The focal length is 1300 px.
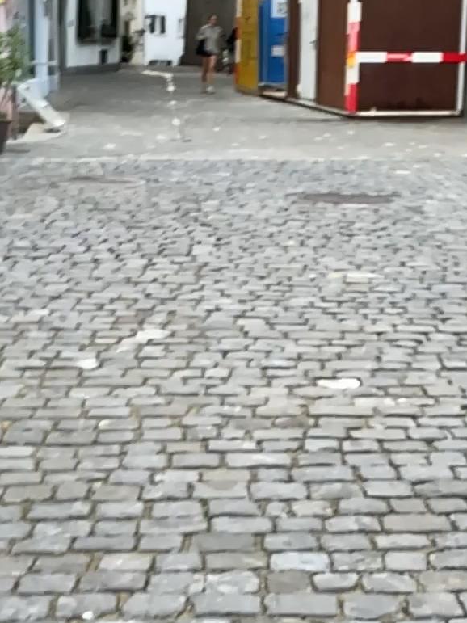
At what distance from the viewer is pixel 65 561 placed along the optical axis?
3.25 meters

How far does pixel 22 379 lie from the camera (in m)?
4.82

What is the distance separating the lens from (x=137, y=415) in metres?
4.40

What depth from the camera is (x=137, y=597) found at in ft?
9.96

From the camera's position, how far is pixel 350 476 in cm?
379
